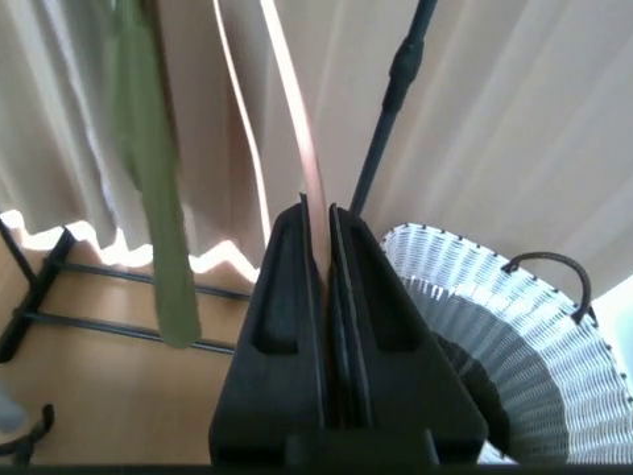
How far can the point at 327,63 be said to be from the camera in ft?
2.559

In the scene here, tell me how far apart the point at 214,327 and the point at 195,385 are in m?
0.144

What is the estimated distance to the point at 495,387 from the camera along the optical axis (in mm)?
991

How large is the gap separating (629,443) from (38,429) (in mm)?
1082

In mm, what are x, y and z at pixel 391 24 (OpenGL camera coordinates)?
(124, 357, -719)

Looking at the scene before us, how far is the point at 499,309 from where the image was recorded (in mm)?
909

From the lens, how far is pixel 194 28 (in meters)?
0.706

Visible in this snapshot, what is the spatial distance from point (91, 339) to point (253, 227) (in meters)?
0.490

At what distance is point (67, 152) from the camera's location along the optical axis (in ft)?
2.964

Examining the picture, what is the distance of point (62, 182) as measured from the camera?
992 millimetres

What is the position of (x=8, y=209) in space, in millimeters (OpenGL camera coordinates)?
(-832, 77, -1087)

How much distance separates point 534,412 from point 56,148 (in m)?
1.151

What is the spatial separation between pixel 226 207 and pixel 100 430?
591 mm

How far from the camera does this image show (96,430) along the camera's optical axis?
87.2 cm

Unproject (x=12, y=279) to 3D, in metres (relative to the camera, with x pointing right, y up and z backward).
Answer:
(-0.770, -0.105, -1.019)

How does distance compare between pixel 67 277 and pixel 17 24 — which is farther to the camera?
pixel 67 277

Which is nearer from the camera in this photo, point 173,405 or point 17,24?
point 17,24

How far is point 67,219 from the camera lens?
1117 millimetres

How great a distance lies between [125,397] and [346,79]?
82.1cm

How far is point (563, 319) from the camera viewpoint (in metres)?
0.795
